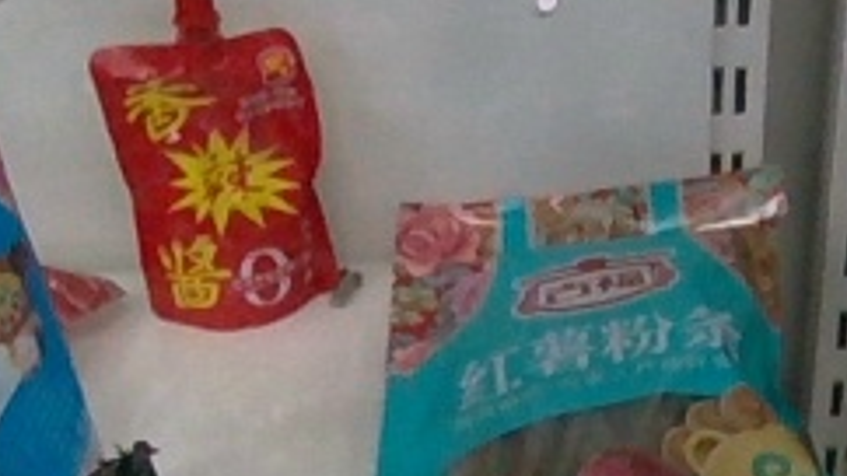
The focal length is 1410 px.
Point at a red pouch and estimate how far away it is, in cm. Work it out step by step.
Position in the image: (215, 120)
Edges: (129, 177), (318, 128)
Size in pixels = √((318 - 129)² + (177 - 128)²) = 195 px
Real size ≈ 9.1 cm
Depth = focal length × real size / size in pixels = 1410 × 9.1 / 195 = 65.8 cm
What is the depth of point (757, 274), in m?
0.678
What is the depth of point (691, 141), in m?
0.736
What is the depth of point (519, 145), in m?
0.728
